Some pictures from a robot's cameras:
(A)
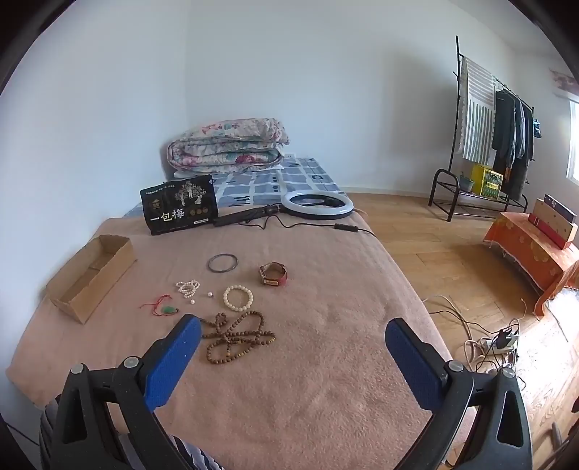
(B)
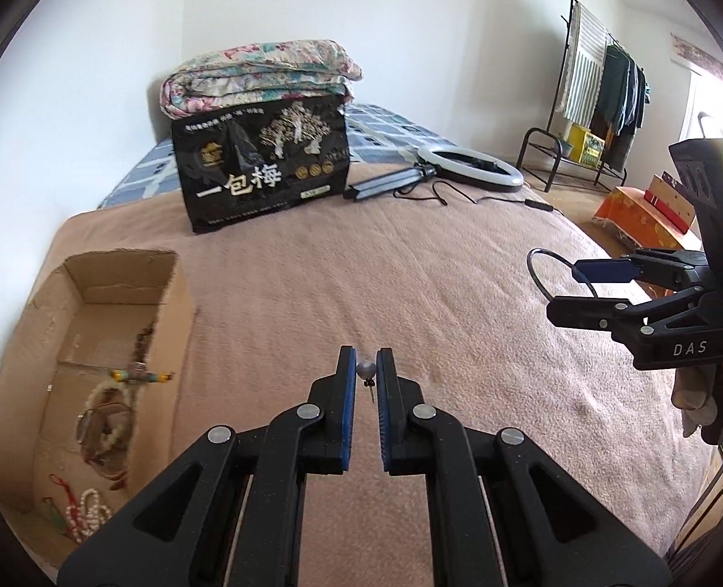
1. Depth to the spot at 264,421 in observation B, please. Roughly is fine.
17 centimeters
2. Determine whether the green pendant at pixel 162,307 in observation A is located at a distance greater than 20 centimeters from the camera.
yes
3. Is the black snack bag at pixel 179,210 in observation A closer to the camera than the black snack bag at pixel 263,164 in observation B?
no
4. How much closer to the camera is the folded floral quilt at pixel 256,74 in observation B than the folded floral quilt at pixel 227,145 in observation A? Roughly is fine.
45 centimeters
